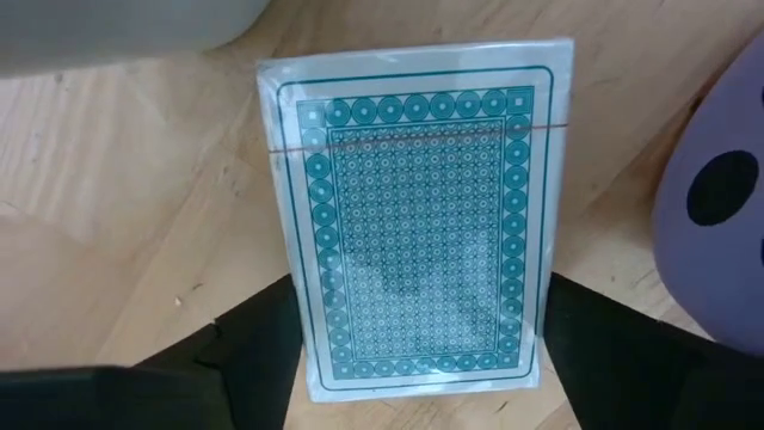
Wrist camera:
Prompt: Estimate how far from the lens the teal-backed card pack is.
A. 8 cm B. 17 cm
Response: A.

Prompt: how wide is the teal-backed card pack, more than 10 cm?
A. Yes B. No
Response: B.

